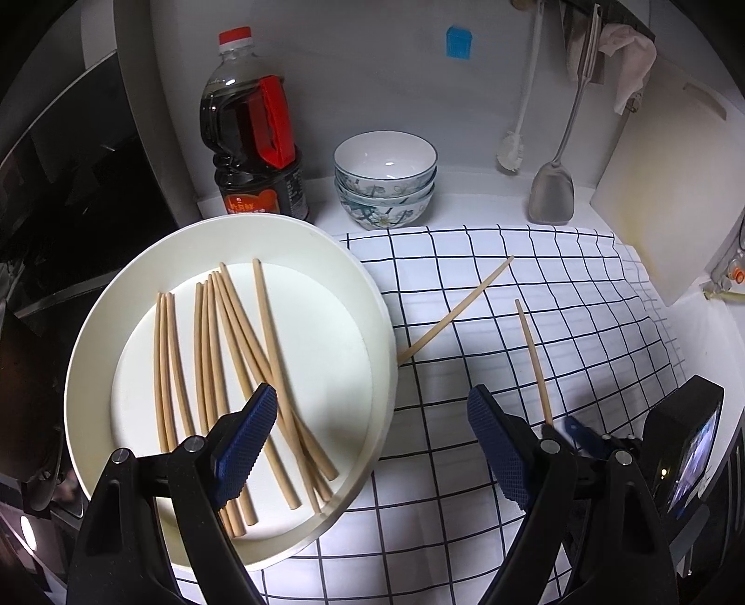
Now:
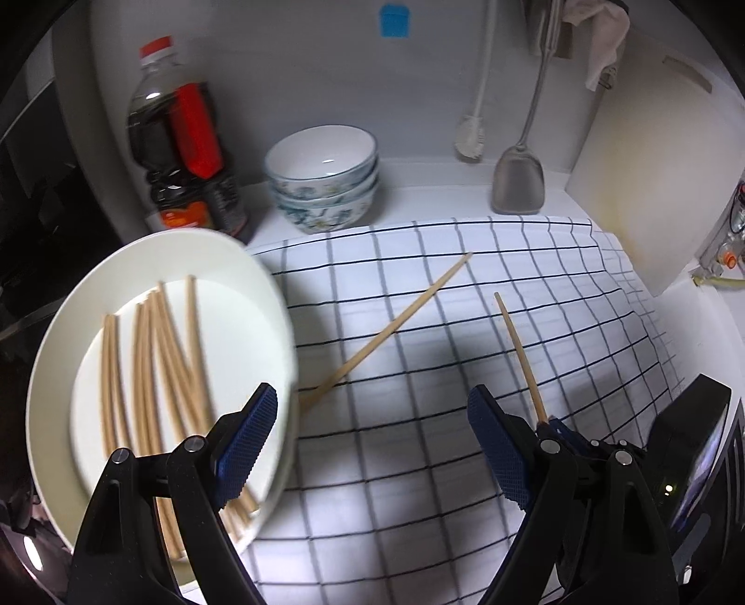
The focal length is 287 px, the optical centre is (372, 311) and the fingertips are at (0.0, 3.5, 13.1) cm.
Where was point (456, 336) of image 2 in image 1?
[502, 328]
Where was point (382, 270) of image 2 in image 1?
[438, 266]
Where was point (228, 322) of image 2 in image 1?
[302, 305]
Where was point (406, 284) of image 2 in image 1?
[459, 280]
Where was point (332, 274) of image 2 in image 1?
[395, 267]
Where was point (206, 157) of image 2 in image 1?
[282, 148]
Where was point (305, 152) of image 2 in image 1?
[370, 153]
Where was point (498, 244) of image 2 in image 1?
[535, 250]
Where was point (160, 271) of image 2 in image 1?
[226, 252]
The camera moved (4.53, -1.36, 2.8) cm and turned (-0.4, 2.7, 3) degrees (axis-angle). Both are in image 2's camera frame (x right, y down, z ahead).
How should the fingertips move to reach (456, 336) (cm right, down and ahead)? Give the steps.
In image 1: (502, 328)
Lens distortion: too large to triangulate
Depth ≈ 24.4 cm
Right of the camera ≈ 7.4 cm
Down from the camera ≈ 2.2 cm
From the fingertips = (right, down, depth) − fingertips = (7.4, 2.2, 24.4) − (0.0, 3.5, 13.1) = (7.4, -1.3, 11.3) cm
Would the fingertips close on that exact spot? no
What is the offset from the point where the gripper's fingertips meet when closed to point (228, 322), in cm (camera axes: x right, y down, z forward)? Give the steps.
In image 1: (302, 305)
Lens distortion: too large to triangulate
Depth ≈ 21.8 cm
Right of the camera ≈ -12.1 cm
Down from the camera ≈ 0.9 cm
From the fingertips = (right, down, depth) − fingertips = (-12.1, 0.9, 21.8) − (0.0, 3.5, 13.1) = (-12.1, -2.6, 8.7) cm
Would the fingertips close on that exact spot? no
